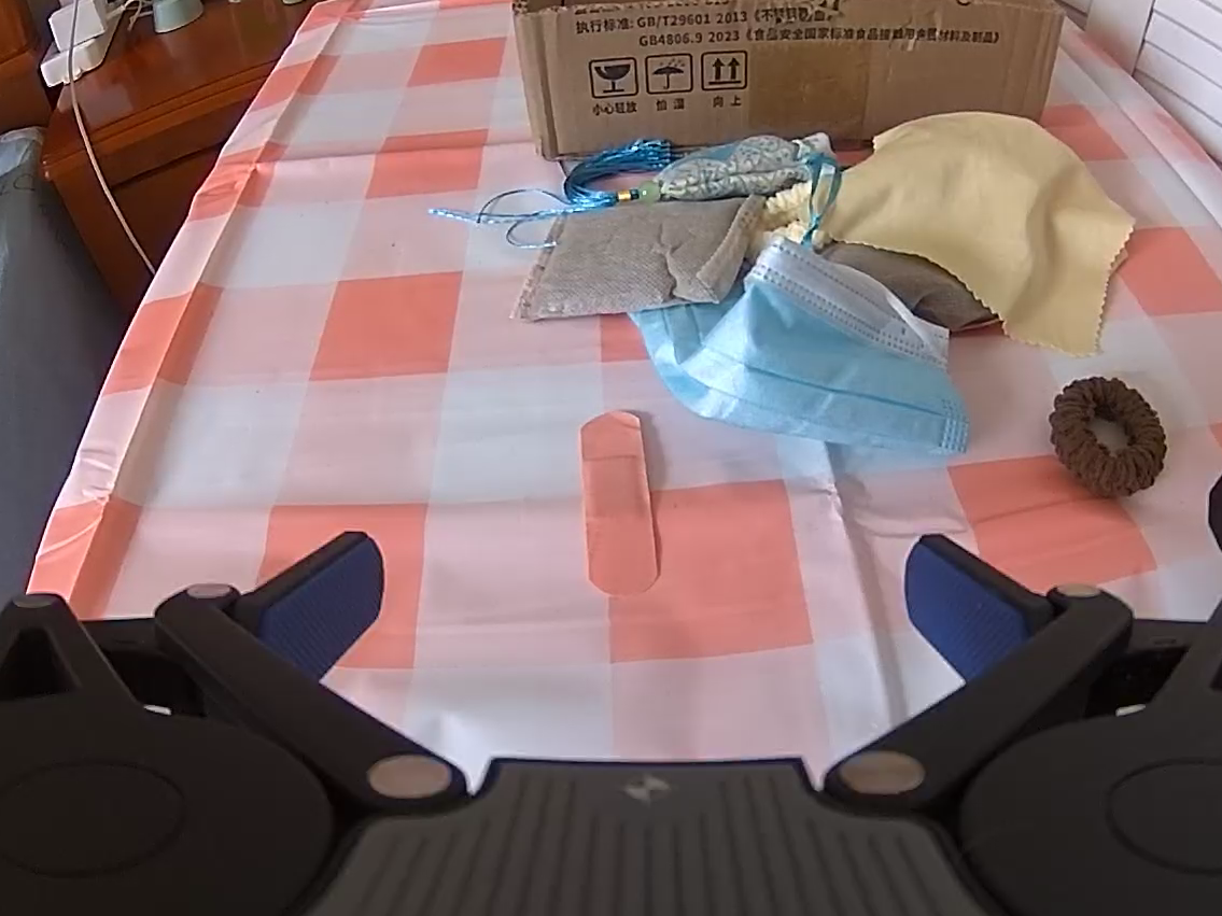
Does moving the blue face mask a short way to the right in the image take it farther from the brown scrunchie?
no

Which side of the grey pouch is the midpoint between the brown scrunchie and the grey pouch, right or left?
right

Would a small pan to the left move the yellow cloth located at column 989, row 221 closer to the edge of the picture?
yes

